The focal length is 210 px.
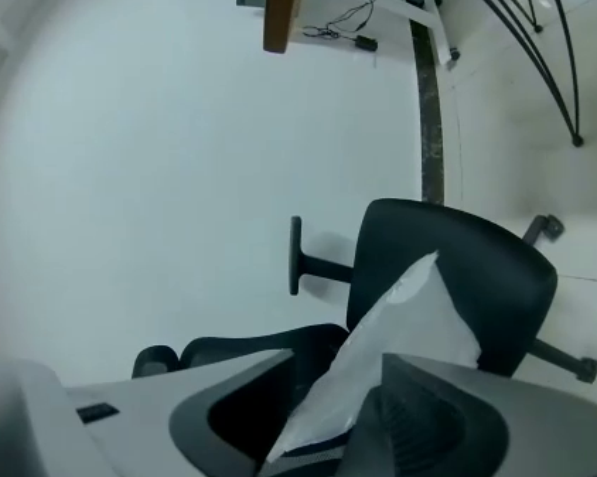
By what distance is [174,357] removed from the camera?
573 millimetres

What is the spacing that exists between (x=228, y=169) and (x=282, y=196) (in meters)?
0.201

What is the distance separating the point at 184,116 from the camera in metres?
0.675

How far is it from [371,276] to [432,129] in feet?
2.366

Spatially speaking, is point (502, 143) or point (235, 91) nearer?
point (502, 143)

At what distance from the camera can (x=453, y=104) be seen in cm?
63.5

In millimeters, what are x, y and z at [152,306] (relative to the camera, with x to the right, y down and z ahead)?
(-516, 227, 678)

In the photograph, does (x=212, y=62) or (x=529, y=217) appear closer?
(x=529, y=217)

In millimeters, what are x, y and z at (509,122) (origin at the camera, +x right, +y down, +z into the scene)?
(619, -370, 402)

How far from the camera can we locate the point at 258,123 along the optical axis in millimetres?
703

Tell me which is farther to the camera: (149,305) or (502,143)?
(149,305)

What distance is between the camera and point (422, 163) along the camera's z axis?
744 mm

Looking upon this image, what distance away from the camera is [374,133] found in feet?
2.418

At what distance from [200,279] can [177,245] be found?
0.133 meters

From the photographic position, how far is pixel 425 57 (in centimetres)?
70.8

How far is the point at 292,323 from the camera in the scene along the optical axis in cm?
72.2

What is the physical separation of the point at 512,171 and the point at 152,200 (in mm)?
1150
